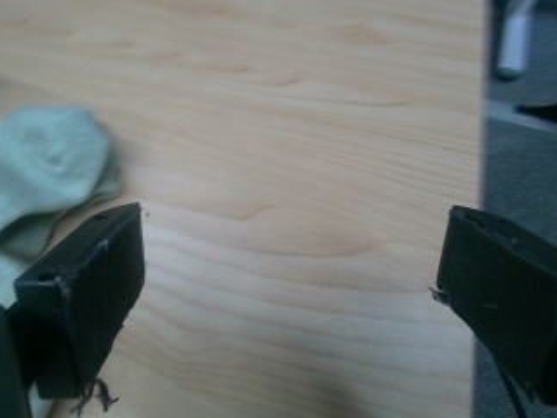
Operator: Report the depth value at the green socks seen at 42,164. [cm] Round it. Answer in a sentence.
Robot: Along the camera's viewing axis, the green socks seen at 42,164 is 16 centimeters out.
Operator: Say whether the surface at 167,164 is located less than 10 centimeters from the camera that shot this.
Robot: no
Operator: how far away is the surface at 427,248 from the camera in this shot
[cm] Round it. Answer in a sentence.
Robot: The surface at 427,248 lies at roughly 17 centimeters from the camera.
